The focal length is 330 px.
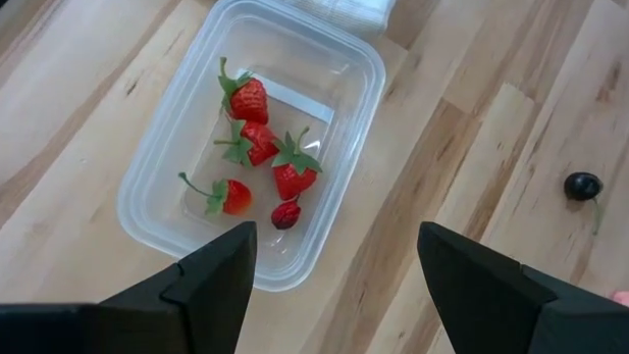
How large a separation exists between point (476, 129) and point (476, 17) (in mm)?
107

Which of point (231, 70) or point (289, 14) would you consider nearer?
point (289, 14)

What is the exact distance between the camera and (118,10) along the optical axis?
25.5 centimetres

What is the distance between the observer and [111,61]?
0.249 meters

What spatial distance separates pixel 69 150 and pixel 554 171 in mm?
397

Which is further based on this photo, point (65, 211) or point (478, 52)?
point (478, 52)

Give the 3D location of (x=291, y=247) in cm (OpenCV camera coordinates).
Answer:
(-1.8, 5.3, 25.0)

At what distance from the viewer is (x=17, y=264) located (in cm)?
22.0

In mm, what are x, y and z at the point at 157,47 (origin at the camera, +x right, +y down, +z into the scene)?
(-122, -101, 256)

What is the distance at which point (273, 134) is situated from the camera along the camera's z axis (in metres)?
0.260

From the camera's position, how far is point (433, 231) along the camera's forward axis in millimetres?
97

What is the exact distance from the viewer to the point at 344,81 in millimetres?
276

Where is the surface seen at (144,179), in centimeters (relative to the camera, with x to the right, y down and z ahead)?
(-10.3, 0.1, 19.8)

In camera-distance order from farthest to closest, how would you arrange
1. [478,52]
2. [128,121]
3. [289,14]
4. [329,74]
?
1. [478,52]
2. [329,74]
3. [128,121]
4. [289,14]

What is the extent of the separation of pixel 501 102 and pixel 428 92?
0.070 metres

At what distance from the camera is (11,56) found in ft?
0.781

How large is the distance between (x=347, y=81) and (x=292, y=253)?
0.483ft

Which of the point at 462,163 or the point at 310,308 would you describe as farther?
the point at 462,163

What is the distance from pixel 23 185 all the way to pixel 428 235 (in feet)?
0.886

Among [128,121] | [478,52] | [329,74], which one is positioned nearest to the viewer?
[128,121]

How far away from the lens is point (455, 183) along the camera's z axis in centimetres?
27.9

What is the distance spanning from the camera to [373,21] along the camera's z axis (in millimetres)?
243

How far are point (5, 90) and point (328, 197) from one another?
9.57 inches
